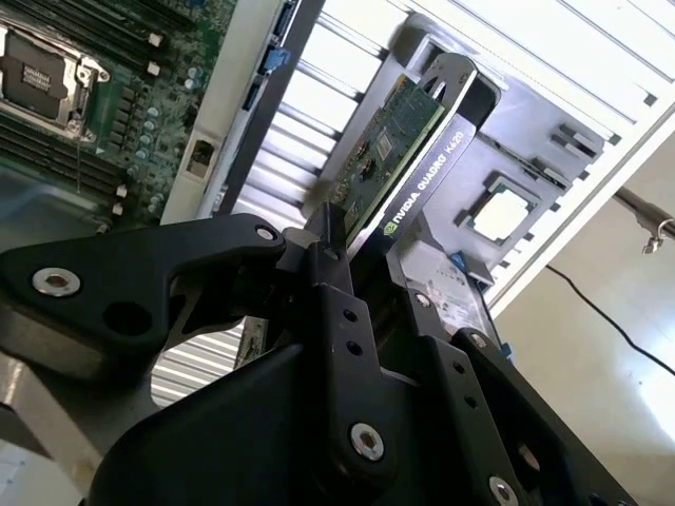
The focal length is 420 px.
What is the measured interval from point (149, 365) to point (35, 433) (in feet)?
0.062

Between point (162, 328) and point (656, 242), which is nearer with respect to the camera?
point (162, 328)

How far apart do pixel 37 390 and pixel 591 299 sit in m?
1.811

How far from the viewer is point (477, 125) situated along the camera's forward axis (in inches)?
4.92

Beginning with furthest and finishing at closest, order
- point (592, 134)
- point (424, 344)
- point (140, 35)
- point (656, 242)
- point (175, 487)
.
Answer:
1. point (656, 242)
2. point (592, 134)
3. point (140, 35)
4. point (424, 344)
5. point (175, 487)

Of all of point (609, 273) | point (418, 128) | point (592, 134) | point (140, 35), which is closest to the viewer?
point (418, 128)

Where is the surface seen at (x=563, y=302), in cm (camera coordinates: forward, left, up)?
(155.7, -85.4, -18.8)

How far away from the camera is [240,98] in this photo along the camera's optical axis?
201 mm

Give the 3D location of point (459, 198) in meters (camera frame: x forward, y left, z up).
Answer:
(0.408, -0.120, 0.052)

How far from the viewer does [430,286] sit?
36.8cm

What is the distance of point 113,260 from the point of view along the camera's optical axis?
7.4 cm

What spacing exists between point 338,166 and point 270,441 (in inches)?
13.72

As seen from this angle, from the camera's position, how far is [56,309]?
0.199ft

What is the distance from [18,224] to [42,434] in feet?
1.128

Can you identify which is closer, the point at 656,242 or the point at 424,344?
the point at 424,344

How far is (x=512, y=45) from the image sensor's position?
1.124 ft

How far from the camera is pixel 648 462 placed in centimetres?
215.2

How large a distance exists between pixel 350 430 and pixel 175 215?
20.0cm

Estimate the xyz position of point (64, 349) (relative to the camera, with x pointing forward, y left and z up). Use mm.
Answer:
(61, 40, -14)

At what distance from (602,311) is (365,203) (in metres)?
1.793

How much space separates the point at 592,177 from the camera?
405 millimetres

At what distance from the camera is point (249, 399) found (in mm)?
69

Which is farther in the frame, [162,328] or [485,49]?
[485,49]
